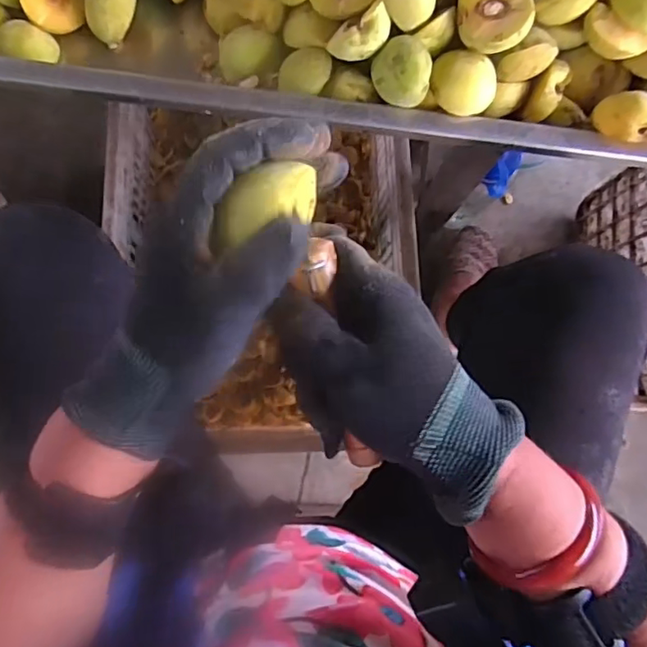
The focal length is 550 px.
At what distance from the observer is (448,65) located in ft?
1.47

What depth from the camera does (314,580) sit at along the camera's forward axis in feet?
1.14

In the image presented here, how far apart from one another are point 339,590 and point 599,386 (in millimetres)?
238

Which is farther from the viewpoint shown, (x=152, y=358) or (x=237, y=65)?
(x=237, y=65)

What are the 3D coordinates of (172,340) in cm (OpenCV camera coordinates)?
(-6.3, 0.7, 22.8)

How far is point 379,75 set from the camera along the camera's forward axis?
1.476 feet

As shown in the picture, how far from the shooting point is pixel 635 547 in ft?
0.89

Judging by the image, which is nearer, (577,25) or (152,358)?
(152,358)

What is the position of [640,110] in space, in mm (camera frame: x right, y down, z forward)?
(261, -177, 450)

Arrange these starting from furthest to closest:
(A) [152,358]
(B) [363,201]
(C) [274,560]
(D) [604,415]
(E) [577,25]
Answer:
(B) [363,201] > (E) [577,25] > (D) [604,415] > (C) [274,560] > (A) [152,358]

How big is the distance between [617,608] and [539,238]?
2.412 feet

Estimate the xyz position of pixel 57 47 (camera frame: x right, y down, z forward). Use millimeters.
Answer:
(-256, -266, 501)

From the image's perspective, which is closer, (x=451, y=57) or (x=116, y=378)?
(x=116, y=378)

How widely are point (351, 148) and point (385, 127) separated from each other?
31.6cm

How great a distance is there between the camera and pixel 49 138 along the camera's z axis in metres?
0.90

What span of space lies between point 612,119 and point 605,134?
0.044ft

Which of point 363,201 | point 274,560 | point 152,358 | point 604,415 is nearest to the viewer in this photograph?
point 152,358

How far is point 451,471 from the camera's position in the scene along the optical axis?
9.45 inches

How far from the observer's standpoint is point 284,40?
48.6 centimetres

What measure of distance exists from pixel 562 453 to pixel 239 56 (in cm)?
43.1

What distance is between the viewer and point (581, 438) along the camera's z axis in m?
0.42

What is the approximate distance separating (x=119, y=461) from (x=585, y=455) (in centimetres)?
33.4

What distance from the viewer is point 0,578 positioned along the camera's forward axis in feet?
0.83
